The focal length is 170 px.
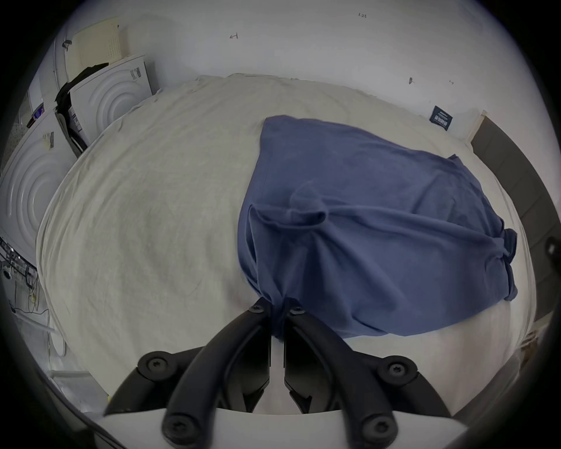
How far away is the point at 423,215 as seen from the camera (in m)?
0.166

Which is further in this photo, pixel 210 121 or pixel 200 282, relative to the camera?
pixel 210 121

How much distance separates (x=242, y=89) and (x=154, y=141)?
1.155ft

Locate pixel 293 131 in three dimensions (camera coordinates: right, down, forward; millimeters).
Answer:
(21, -150, 239)

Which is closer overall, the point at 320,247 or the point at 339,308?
the point at 339,308

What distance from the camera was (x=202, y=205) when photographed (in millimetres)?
168

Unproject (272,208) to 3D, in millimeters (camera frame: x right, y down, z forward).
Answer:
(-8, -16, 160)

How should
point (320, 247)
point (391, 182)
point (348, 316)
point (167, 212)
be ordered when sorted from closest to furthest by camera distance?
point (348, 316)
point (320, 247)
point (167, 212)
point (391, 182)

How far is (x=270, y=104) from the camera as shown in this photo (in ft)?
1.041

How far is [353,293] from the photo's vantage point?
124 mm

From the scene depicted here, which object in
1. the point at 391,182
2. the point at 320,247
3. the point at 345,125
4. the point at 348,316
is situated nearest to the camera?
the point at 348,316

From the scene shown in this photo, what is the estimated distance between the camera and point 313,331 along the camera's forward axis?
66 millimetres

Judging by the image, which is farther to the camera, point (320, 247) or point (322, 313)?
point (320, 247)

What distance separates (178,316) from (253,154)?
20.6cm

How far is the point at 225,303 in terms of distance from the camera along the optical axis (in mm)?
121

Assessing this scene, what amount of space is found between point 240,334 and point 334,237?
0.110 m

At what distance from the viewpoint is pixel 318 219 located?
155mm

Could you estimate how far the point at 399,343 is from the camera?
10.4 centimetres

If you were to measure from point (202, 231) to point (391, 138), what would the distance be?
15.41 inches

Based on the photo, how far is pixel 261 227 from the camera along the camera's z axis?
14.8cm

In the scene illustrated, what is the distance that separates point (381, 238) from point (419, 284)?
2.66 inches

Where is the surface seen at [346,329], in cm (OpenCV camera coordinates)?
(5.2, 8.3, 11.0)

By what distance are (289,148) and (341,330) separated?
0.222m
